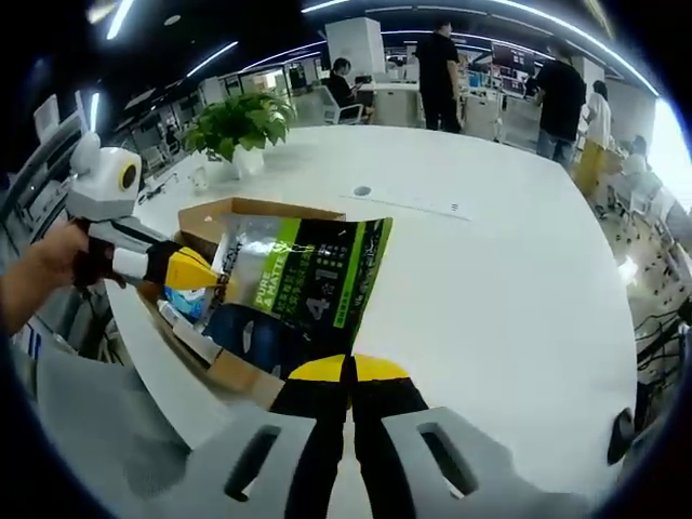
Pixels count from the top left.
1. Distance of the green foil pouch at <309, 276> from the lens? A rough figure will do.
15cm.
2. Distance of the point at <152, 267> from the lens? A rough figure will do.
13cm.
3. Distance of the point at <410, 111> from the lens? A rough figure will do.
259cm.
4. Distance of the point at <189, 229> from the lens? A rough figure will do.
37cm.
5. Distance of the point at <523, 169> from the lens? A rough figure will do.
54cm.
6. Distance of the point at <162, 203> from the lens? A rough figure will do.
76cm.
